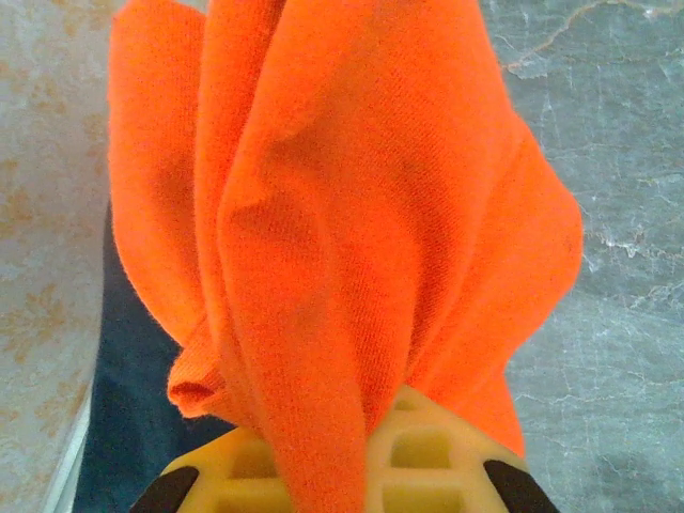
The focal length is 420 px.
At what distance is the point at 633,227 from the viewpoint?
0.269 meters

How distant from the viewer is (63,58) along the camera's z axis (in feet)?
0.827

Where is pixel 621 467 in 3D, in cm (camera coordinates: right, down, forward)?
(17.2, 12.7, 25.2)

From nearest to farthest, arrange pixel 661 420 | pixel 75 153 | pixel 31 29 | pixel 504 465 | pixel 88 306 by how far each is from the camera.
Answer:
pixel 504 465 < pixel 31 29 < pixel 661 420 < pixel 75 153 < pixel 88 306

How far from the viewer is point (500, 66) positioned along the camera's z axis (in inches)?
11.69

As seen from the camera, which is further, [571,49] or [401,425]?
[571,49]

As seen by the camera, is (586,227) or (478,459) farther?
(586,227)

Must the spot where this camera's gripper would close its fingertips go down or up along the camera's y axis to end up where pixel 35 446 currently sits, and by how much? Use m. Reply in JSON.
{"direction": "down", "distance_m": 0.116}

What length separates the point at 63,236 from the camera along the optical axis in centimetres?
29.1

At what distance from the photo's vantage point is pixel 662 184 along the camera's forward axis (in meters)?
0.269

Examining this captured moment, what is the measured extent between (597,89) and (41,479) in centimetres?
52.2

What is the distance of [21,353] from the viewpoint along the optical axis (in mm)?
291

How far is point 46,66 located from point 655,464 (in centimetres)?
43.1

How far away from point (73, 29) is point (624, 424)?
0.413 metres

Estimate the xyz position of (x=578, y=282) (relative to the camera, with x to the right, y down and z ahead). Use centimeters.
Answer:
(15.6, 1.6, 26.9)

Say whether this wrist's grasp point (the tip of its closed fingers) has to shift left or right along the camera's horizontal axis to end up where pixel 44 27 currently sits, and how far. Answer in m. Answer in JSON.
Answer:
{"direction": "left", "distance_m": 0.167}

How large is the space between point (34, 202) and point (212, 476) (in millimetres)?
276

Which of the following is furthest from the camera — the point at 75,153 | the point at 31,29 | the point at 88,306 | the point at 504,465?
the point at 88,306

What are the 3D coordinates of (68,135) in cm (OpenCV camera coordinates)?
(-17.4, -8.0, 27.1)

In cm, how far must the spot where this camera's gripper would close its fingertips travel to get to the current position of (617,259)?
25.2

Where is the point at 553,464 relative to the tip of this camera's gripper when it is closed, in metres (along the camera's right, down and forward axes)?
(0.133, 0.094, 0.165)

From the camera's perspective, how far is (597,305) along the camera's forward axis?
26.6 cm

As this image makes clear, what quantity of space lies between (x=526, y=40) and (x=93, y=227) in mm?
344

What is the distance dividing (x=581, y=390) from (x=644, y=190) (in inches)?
5.33

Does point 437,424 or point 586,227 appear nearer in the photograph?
point 437,424

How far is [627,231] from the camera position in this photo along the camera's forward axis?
269mm

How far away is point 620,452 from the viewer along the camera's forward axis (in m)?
0.253
